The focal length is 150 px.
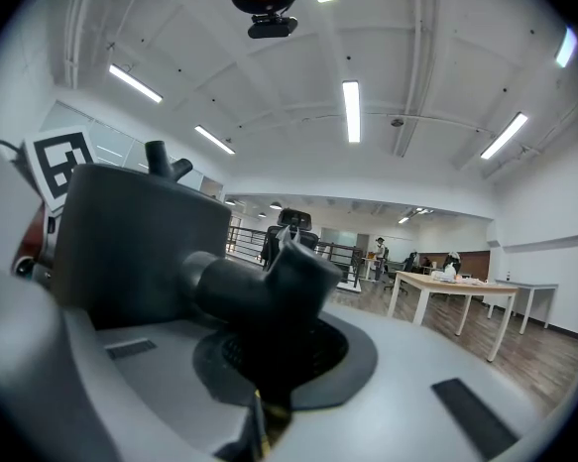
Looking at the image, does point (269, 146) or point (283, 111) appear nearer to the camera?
point (283, 111)

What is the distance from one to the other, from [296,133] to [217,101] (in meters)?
2.171

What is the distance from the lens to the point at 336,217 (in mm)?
5380

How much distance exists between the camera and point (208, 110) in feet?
9.615

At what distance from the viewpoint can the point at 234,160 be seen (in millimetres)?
5009

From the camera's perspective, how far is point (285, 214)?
147.2cm

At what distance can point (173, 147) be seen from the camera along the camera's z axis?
3203mm

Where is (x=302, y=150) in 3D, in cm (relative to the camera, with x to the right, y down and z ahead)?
(41.2, -236.6, 402.0)

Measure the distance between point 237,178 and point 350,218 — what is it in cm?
432.9

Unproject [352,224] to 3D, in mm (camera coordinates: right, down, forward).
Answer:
(2320, -225, 5219)

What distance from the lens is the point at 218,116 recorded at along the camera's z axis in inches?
124.60

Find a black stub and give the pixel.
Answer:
[267,281]

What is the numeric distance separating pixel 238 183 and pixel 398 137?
4.802 m

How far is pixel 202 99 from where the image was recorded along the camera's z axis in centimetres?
256.2

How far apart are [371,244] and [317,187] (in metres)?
2.944

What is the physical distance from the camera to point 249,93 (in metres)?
2.459

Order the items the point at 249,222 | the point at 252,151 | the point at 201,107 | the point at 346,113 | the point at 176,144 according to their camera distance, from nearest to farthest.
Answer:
the point at 346,113
the point at 201,107
the point at 176,144
the point at 252,151
the point at 249,222

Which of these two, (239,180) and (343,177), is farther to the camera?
(239,180)
